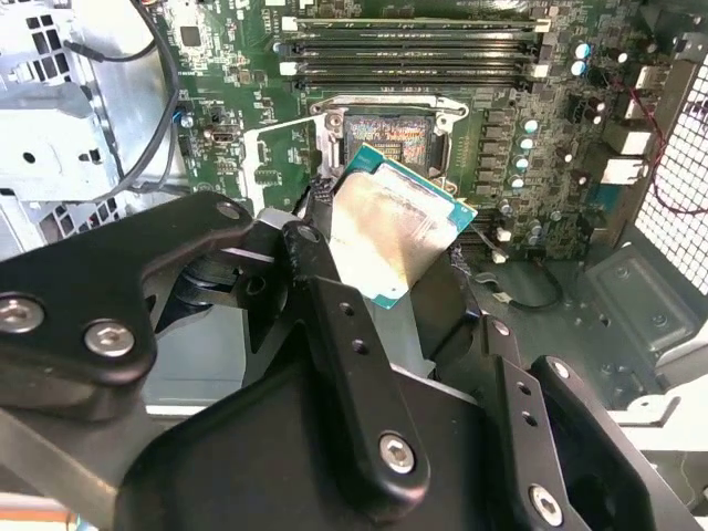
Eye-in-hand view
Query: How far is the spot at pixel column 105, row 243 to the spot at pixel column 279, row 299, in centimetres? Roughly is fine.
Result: 4 cm.
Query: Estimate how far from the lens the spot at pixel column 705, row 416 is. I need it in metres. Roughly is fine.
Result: 0.23 m.
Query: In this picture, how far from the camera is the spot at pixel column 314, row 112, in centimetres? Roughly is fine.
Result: 29 cm.
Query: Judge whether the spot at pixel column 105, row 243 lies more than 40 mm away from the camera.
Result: Yes.
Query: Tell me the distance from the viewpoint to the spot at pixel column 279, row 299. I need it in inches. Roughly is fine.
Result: 4 in.
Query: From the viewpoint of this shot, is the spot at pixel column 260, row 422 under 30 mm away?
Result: No.
